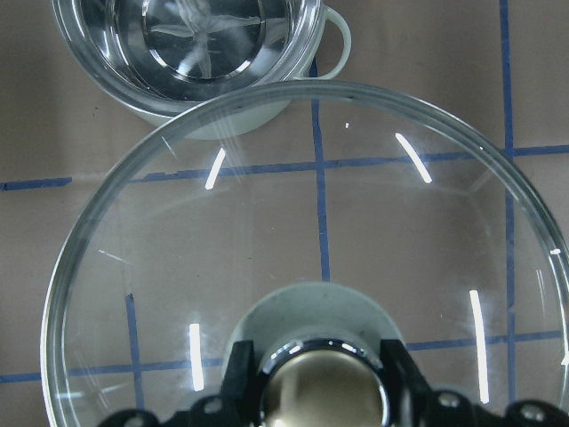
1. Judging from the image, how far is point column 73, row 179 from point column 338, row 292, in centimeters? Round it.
about 44 cm
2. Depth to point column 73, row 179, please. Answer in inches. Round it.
about 19 in
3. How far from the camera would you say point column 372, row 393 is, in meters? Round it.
about 0.13 m
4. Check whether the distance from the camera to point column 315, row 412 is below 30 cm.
yes
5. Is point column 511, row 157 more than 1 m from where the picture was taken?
no
